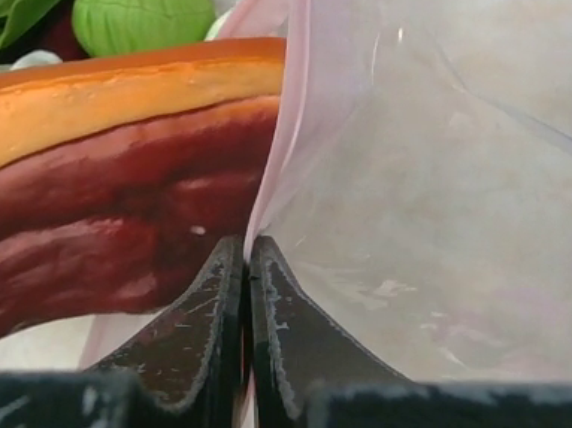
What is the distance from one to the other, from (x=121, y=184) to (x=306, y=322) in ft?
0.334

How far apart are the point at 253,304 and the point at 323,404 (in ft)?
0.241

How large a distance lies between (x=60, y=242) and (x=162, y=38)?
0.874ft

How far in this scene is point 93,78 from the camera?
173 millimetres

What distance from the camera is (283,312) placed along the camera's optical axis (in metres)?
0.100

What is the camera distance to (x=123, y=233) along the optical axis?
0.189 meters

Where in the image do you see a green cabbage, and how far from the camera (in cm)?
(142, 5), 41.4 cm

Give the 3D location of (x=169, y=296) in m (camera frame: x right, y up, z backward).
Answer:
(-0.035, -0.024, -0.196)

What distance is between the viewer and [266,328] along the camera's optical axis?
9.4 centimetres

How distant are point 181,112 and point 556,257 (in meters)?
0.247

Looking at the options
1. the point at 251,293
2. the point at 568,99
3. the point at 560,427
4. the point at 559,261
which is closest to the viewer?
the point at 560,427

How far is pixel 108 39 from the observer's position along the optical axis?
41.9 cm

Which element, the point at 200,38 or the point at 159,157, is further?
the point at 200,38

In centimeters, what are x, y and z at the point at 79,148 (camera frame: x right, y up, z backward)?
(-5.7, 1.8, -17.6)

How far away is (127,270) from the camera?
7.59 inches

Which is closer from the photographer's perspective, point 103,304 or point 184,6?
point 103,304

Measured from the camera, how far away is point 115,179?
0.181m

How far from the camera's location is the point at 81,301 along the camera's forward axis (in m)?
0.194
